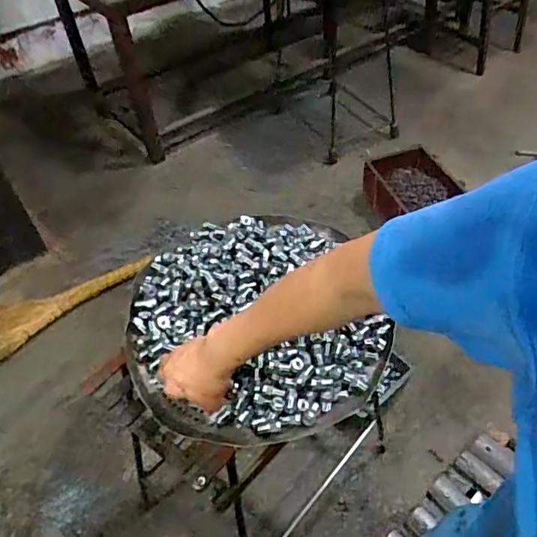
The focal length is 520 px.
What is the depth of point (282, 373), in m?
0.714
